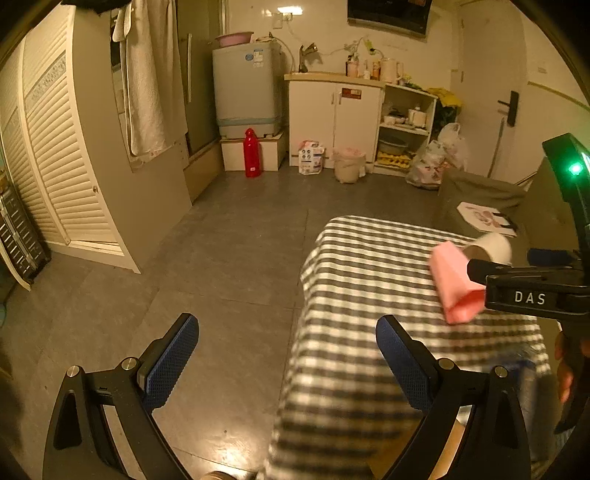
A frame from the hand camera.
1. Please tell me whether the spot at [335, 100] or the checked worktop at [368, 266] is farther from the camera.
spot at [335, 100]
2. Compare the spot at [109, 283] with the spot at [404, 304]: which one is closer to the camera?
spot at [404, 304]
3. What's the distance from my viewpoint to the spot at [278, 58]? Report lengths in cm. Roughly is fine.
131
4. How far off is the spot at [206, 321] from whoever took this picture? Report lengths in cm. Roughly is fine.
80
